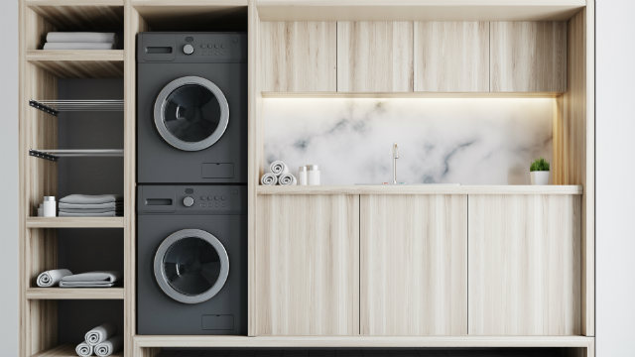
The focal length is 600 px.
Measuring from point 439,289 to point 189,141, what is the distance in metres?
1.47

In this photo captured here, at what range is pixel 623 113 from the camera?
296 centimetres

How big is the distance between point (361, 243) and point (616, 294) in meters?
1.28

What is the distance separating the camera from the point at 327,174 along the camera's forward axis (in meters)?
3.54

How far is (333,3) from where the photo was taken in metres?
3.00

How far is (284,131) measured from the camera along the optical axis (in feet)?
11.7

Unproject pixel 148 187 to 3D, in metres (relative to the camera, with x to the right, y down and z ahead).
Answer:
(-0.86, 0.05, 3.03)

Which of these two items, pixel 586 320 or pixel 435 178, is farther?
pixel 435 178

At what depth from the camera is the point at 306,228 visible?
3.03 m

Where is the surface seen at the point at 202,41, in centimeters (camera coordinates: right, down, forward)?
(-58, -70, 305)

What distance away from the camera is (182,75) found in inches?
120

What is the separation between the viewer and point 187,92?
10.0 ft

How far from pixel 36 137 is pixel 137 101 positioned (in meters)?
0.59

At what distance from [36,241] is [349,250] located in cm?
163

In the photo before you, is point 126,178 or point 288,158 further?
point 288,158

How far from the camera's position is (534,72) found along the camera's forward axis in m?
3.21

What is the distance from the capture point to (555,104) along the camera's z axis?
346cm

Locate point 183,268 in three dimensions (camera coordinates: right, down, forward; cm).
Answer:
(-68, 46, 305)

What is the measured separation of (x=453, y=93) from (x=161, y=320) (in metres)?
1.95

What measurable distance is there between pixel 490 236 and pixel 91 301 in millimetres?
2275
